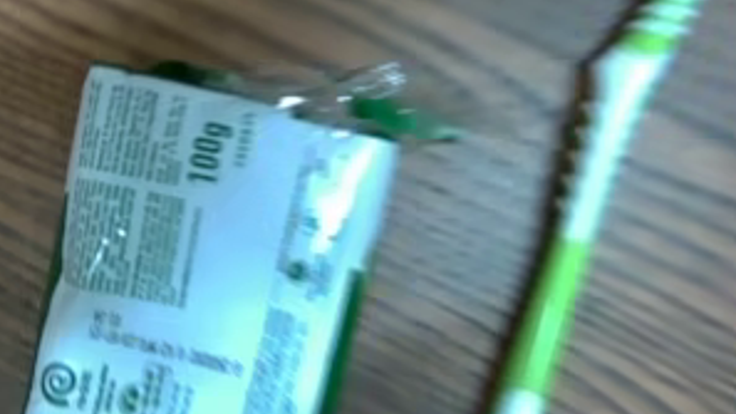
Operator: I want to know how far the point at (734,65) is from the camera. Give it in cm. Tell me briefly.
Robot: From where the picture was taken, the point at (734,65) is about 17.4cm away.
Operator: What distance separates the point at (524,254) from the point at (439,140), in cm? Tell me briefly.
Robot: The segment joining the point at (524,254) and the point at (439,140) has a length of 2.9cm.
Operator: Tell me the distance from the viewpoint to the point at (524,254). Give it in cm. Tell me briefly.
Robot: From the lens, the point at (524,254) is about 17.1cm away.
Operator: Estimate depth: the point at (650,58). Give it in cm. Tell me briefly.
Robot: From the viewpoint of this photo, the point at (650,58) is 16.5cm away.
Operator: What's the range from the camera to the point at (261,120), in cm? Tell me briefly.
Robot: The depth of the point at (261,120) is 13.7cm.
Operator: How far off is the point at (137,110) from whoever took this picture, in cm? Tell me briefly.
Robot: The distance between the lens and the point at (137,110) is 13.7cm.
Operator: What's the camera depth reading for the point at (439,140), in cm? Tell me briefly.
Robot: From where the picture was taken, the point at (439,140) is about 16.9cm away.
